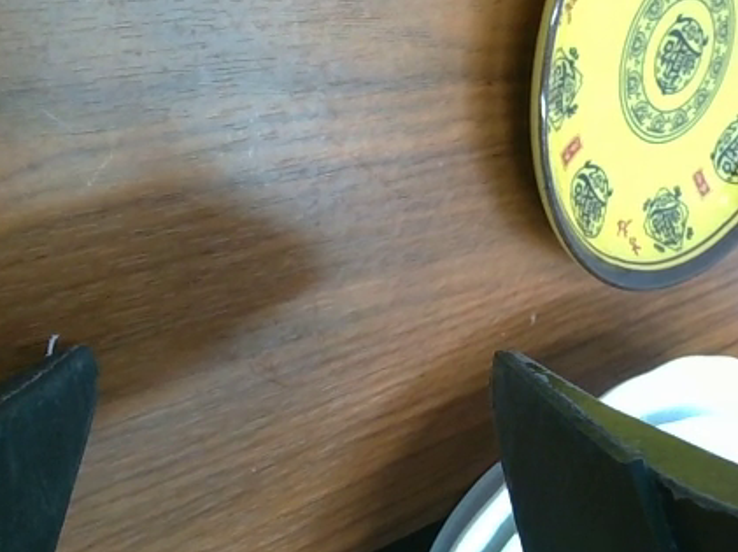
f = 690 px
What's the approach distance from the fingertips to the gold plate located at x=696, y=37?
About 11.3 cm

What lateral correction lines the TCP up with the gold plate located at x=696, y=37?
12.6 cm to the right

